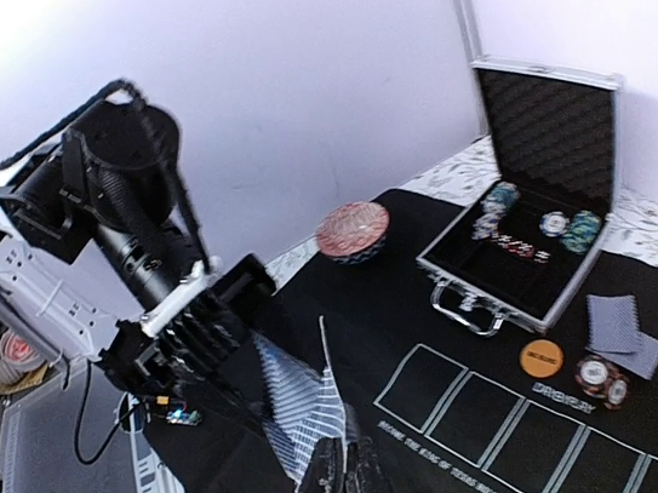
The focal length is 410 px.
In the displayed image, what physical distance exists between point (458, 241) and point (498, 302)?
13.2 centimetres

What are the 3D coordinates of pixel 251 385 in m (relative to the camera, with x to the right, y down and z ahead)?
(-0.052, 0.092, 0.260)

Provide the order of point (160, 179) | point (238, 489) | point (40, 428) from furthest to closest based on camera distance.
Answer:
1. point (40, 428)
2. point (238, 489)
3. point (160, 179)

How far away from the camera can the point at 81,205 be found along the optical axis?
0.765ft

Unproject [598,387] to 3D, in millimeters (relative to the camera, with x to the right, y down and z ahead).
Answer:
(272, 144, 342)

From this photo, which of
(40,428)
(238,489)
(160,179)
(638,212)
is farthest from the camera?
(40,428)

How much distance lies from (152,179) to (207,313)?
0.08 m

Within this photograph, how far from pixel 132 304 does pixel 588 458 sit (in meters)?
0.77

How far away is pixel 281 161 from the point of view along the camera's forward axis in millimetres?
711

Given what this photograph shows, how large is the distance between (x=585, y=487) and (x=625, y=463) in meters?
0.05

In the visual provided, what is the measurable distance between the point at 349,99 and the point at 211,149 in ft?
0.83

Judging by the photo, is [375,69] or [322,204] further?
[322,204]

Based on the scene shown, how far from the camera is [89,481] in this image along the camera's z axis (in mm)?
502

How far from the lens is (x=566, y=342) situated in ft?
1.38

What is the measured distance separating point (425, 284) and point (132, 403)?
50.1cm

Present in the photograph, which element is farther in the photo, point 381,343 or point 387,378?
point 381,343

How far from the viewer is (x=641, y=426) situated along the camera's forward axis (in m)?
0.31

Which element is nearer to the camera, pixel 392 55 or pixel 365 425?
pixel 365 425

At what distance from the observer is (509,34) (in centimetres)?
60.3

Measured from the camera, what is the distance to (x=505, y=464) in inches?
13.99

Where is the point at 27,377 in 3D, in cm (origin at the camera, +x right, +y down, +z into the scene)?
(-67.4, 29.2, 72.1)

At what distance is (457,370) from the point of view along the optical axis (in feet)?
1.49

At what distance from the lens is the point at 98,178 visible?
196 mm
